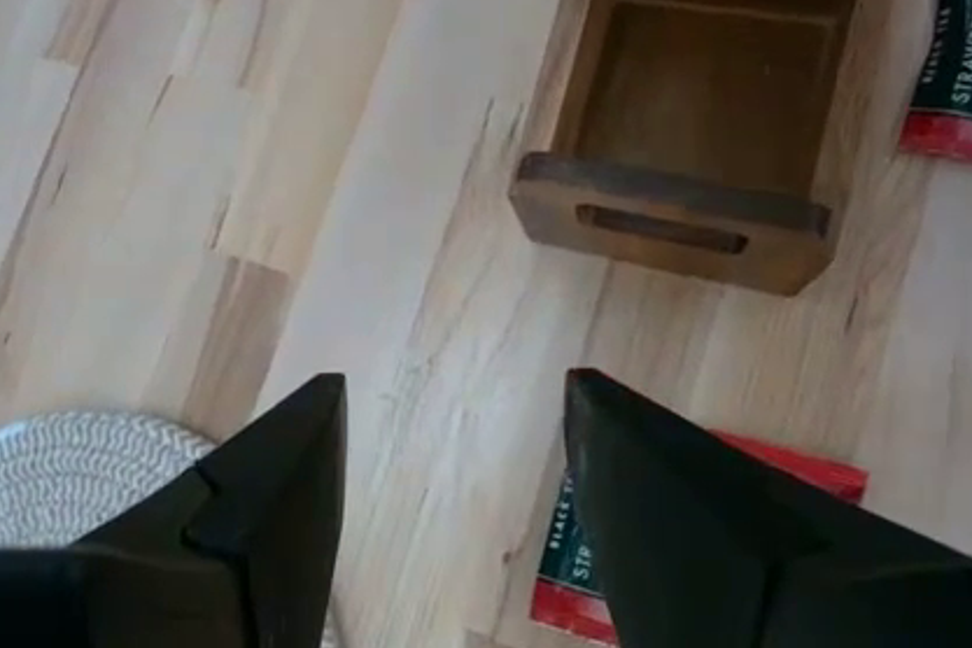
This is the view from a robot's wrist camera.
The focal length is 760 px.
To fix the centring error on the round grey-white disc, should the camera be rotated left or right?

left

Which way should the round grey-white disc slide to get farther from the centre of the photo, left or right?

left

